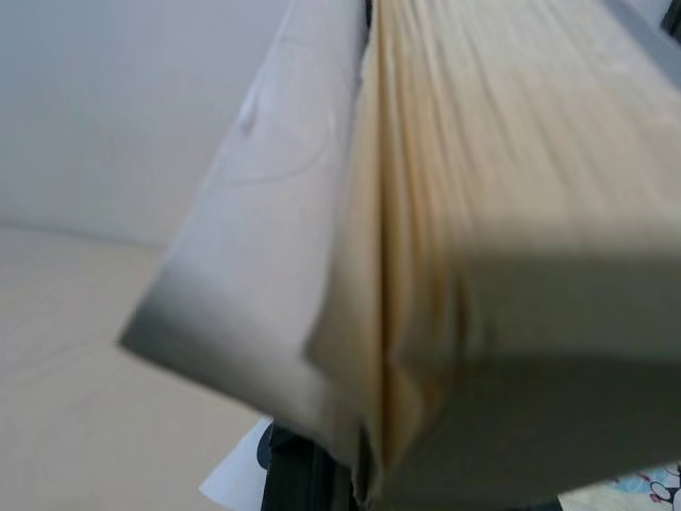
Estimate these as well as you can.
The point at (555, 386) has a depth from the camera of 7.7 centimeters.
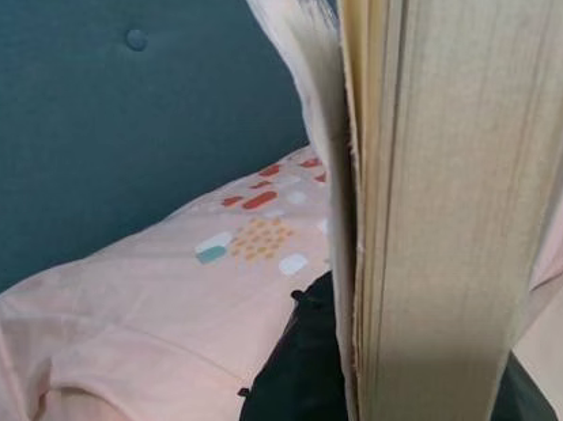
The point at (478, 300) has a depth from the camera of 5.8 centimeters.
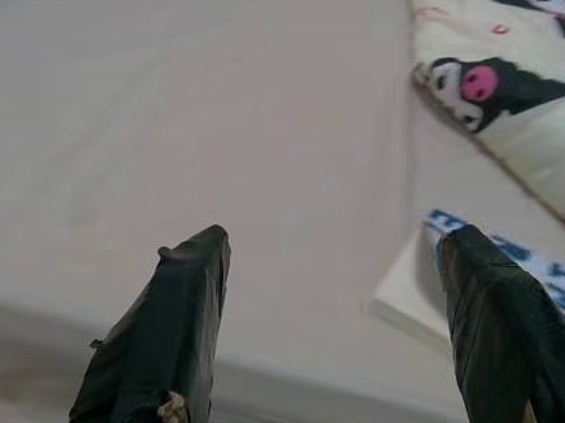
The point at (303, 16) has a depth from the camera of 85.1 centimeters.
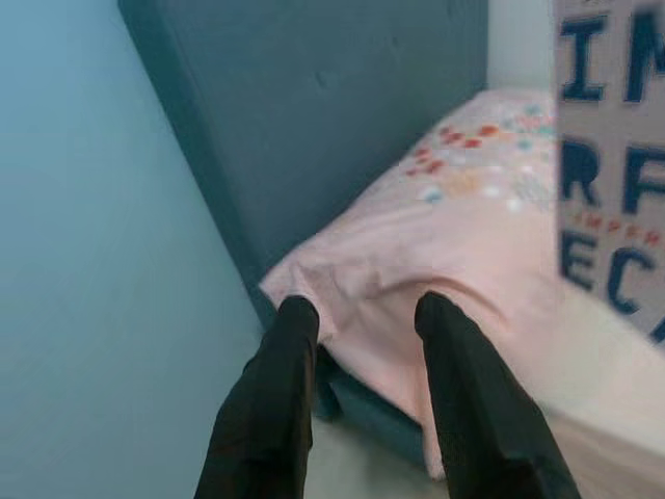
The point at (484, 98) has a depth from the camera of 77.2 centimeters.
